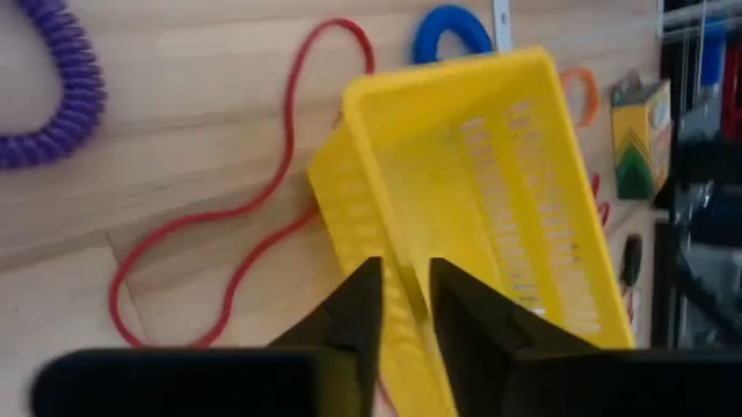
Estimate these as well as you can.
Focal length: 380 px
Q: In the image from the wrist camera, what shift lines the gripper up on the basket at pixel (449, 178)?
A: Right by 2.7 centimeters, then up by 0.7 centimeters.
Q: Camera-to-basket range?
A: 18.7 centimeters.
